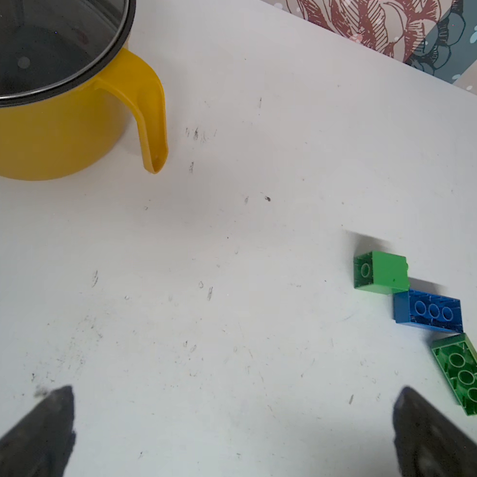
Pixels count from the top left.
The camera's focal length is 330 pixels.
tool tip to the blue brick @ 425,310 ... 30.0 cm
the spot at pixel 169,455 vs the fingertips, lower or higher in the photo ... lower
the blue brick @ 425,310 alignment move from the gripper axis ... 19.2 cm right, then 13.4 cm down
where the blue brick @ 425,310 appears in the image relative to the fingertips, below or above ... above
